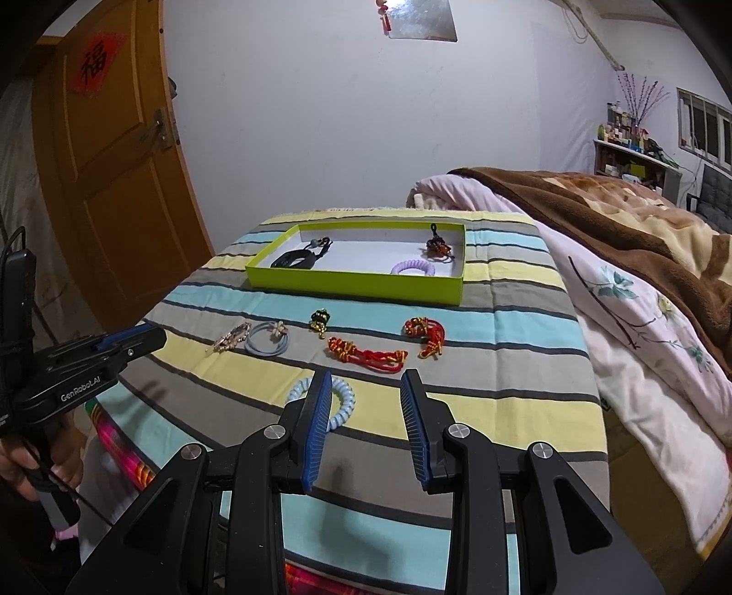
(1) Say the depth of the spot at <136, 223>.
Solution: 90.6 cm
(2) Along the viewing direction, how far away is the spot at <362, 491>?
Solution: 15.0 cm
(3) What's the z-distance of the spot at <540, 242> from the camera?
Solution: 37.2 cm
(4) Checking: how far is the spot at <320, 199> from my camera right now?
Solution: 136.4 cm
